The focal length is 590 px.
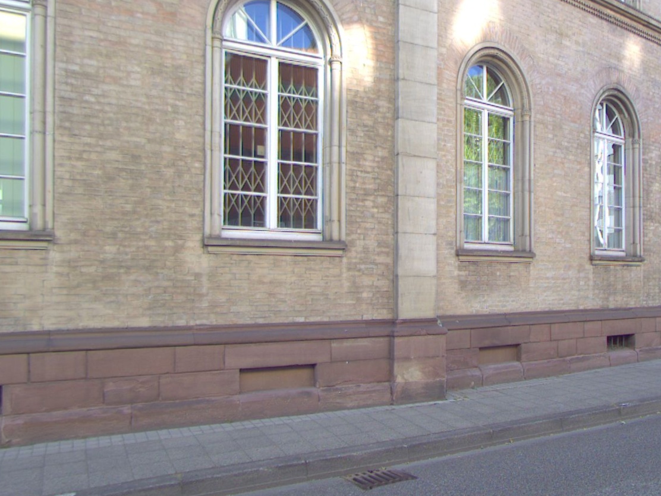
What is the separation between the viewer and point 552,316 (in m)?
8.63

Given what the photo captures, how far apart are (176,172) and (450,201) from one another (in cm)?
354

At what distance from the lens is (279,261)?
644cm

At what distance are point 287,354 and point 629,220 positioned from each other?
707 cm

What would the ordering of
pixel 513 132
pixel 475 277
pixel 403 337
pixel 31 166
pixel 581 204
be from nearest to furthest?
pixel 31 166
pixel 403 337
pixel 475 277
pixel 513 132
pixel 581 204

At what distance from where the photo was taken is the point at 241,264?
628cm

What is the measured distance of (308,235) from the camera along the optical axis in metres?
6.77

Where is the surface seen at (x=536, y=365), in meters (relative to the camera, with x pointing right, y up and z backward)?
(3.05, -1.67, -8.33)

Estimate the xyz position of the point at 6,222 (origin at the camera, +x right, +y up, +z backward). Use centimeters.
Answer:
(-292, 21, -573)

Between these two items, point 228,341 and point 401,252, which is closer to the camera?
point 228,341

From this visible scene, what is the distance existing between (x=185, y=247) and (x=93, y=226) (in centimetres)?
83

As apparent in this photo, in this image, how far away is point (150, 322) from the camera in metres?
5.93

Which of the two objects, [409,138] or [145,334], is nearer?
[145,334]

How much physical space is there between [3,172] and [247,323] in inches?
102

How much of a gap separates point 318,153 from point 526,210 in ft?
11.5

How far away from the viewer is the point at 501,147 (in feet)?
28.8

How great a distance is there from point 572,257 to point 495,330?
2123mm

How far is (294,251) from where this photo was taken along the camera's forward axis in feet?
21.3

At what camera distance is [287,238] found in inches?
253

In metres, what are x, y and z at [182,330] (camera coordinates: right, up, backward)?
(-1.46, -0.79, -6.07)

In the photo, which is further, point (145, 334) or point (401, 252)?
point (401, 252)

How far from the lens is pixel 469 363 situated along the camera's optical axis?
7.72m

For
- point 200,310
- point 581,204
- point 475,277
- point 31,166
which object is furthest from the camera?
point 581,204
